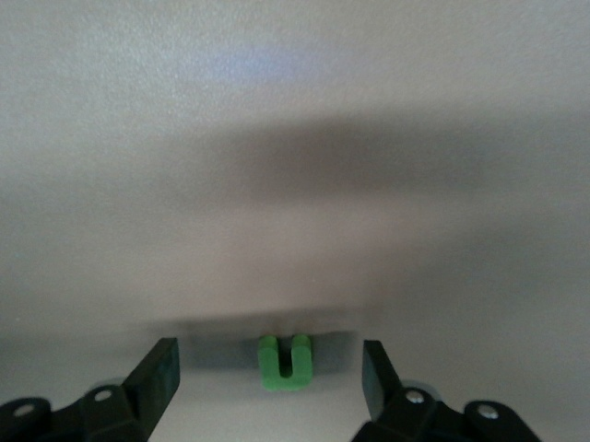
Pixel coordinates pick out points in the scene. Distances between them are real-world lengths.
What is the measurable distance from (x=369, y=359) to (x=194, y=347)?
7.9 centimetres

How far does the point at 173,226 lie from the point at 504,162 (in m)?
0.13

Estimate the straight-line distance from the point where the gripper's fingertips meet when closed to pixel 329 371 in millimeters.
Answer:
27

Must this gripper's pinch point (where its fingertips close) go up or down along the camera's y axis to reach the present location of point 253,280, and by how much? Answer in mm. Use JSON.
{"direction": "up", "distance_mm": 35}

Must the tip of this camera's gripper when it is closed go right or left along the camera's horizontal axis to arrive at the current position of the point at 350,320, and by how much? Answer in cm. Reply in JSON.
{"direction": "right", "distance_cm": 3.4}

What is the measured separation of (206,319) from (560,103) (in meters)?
0.16

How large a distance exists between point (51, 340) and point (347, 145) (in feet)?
0.52

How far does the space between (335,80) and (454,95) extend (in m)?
0.04

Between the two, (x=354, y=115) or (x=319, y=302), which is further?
(x=319, y=302)

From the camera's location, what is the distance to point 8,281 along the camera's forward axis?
0.503 feet

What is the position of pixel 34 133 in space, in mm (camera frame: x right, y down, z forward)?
(-100, -34, 135)

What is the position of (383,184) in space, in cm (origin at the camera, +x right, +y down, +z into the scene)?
(3.3, -1.5, 13.9)

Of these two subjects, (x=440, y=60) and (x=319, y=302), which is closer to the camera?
(x=440, y=60)

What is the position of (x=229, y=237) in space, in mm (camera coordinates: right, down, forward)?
(-28, 6, 146)

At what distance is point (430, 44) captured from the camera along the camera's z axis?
124mm

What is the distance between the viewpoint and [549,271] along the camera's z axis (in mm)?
148

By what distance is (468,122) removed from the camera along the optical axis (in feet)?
0.43

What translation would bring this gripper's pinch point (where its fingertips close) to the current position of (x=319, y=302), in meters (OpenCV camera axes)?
(0.020, -0.025, -0.010)

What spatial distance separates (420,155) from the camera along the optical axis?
13.5 centimetres

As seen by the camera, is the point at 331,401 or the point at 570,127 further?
the point at 331,401

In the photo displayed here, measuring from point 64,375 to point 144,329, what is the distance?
1.92 inches

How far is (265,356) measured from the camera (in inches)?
6.02

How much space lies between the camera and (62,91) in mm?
130

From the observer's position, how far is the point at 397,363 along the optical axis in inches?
6.41

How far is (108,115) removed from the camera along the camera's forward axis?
0.435ft
